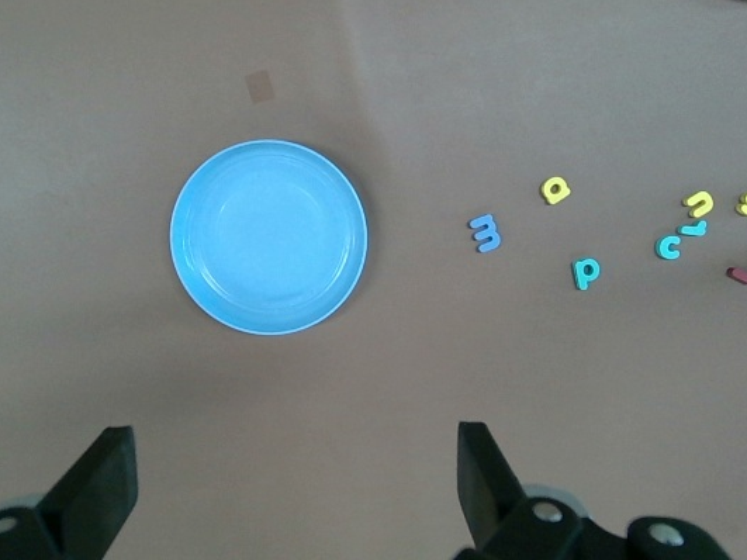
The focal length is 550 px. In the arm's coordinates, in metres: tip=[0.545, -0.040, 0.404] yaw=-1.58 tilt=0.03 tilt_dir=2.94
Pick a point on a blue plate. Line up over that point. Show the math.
Blue plate: at (267, 228)
Spot straight below the gripper: (326, 243)
Gap right in the image: about -0.061 m
Gap up in the image: about 0.016 m
Image right, in the arm's axes = (cos(yaw), sin(yaw)) = (cos(-1.58), sin(-1.58)) = (-0.009, -1.000)
Image up, in the arm's axes = (-sin(yaw), cos(yaw)) = (1.000, -0.009)
Move = gap right * image right + gap up * image up = -0.061 * (-0.009, -1.000) + 0.016 * (1.000, -0.009) = (0.017, 0.061) m
Goal = tip + move = (0.545, -0.040) + (0.017, 0.061) = (0.562, 0.021) m
Length of the move = sqrt(0.017^2 + 0.061^2) = 0.063 m
Lined up to begin with (within 0.02 m)? 0.063 >= 0.02, so no
